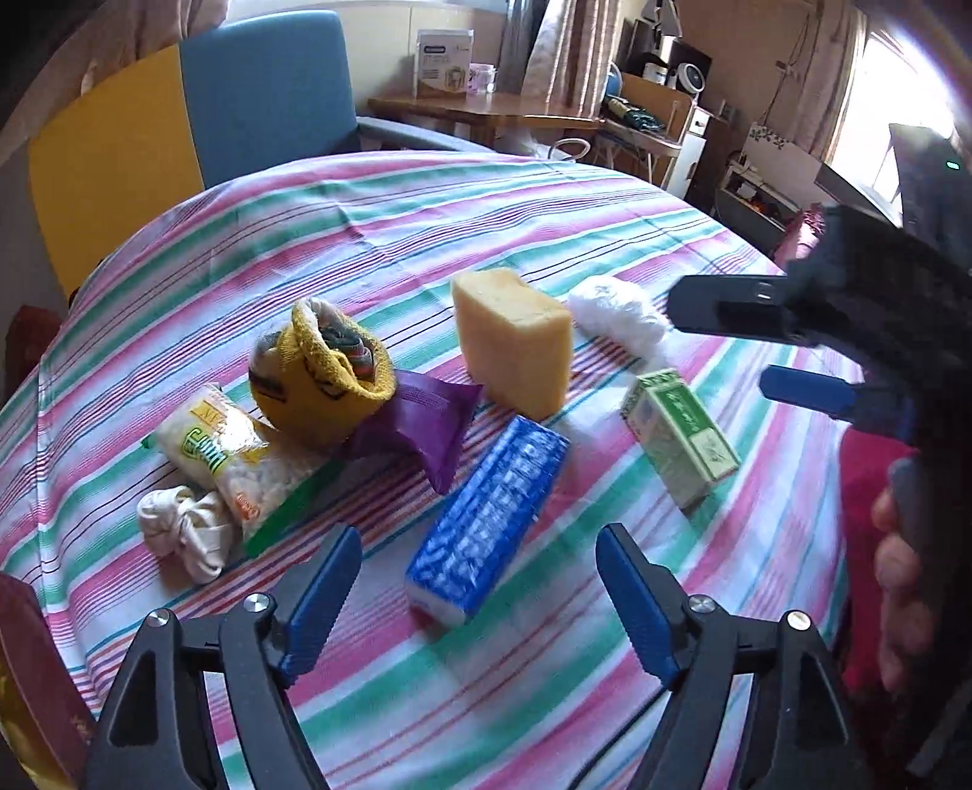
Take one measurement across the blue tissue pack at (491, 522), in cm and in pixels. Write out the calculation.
Physical size ≈ 2.6 cm
Endpoints: (452, 498), (521, 541)
Apparent size = √((521 - 452)² + (541 - 498)²) = 81 px
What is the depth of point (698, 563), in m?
0.157
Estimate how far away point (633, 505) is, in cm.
17.6
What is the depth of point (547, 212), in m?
0.349
